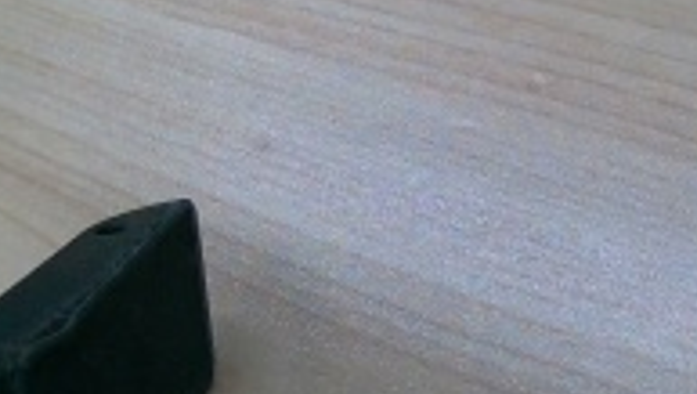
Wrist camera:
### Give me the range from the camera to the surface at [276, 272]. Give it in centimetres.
11.1 centimetres.

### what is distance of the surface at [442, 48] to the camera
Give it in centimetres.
12.3 centimetres.

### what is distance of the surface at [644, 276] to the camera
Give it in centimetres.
10.1 centimetres.

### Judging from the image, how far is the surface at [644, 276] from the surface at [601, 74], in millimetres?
33 millimetres.

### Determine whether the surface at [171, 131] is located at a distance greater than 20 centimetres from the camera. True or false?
False.

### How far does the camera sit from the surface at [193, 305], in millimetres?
90 millimetres.

